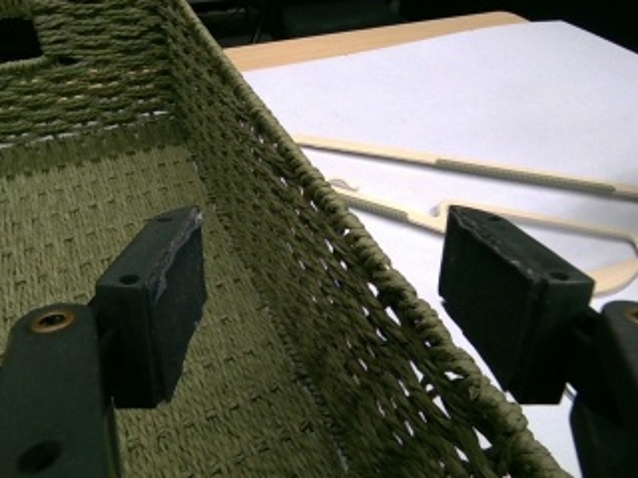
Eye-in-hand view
In this image, the counter located at (x=513, y=110) is behind the basket located at (x=343, y=259) by roughly 0.304 m.
Measured point to point, the basket located at (x=343, y=259) and the counter located at (x=513, y=110) are 0.388 m apart.
The camera is separated from the spot at (x=415, y=126) by 0.418 m.
